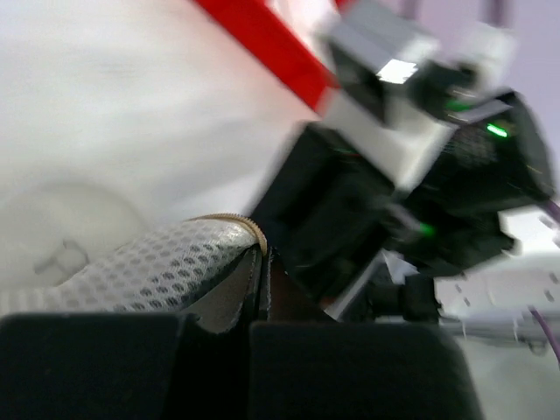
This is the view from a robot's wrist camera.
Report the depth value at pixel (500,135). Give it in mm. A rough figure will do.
Roughly 176 mm.
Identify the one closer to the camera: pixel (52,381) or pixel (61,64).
I'd say pixel (52,381).
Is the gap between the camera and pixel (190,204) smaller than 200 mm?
no
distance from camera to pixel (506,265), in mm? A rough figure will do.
Depth: 432 mm.
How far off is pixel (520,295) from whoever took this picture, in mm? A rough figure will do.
About 423 mm.
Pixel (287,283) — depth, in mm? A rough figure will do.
That's 101 mm.
